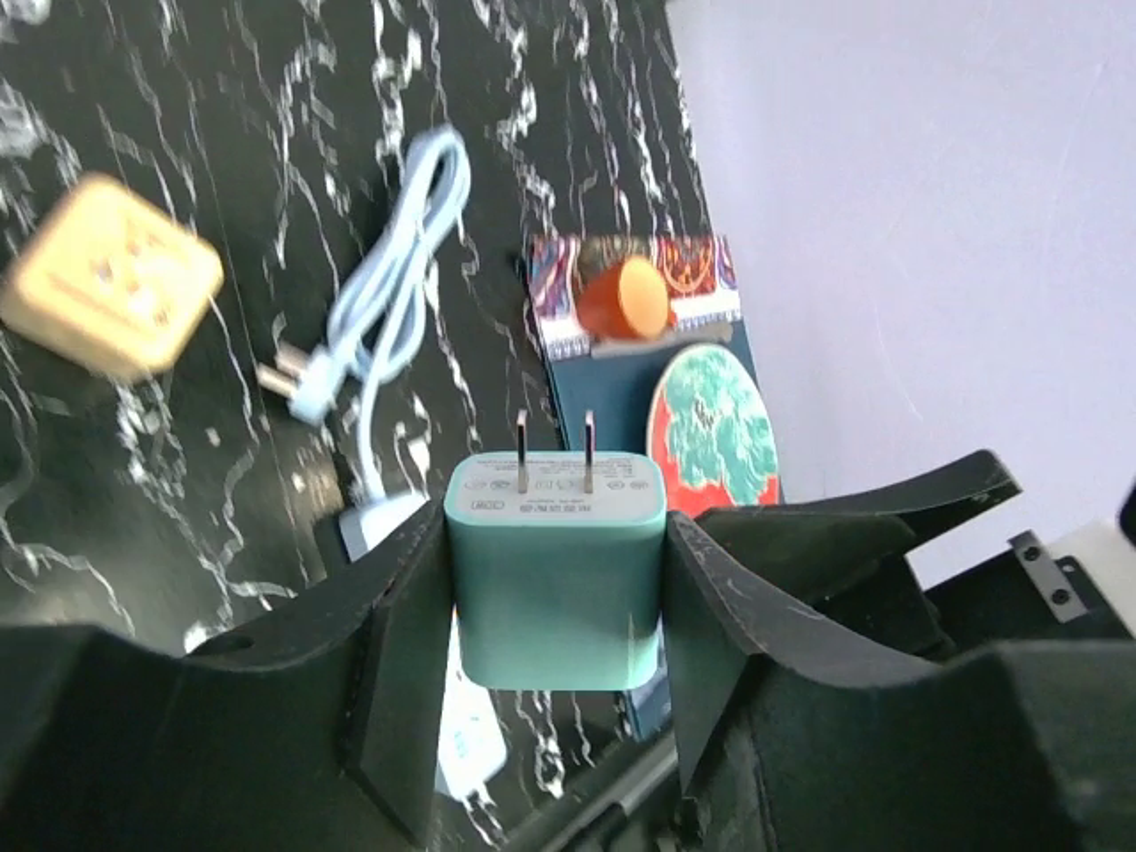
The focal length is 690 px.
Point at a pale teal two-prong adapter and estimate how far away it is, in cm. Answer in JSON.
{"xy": [554, 531], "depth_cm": 12.2}
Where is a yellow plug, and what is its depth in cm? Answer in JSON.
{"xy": [112, 284], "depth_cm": 26.0}
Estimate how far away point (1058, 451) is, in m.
0.621
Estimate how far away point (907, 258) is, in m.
0.665
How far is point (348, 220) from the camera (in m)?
0.408
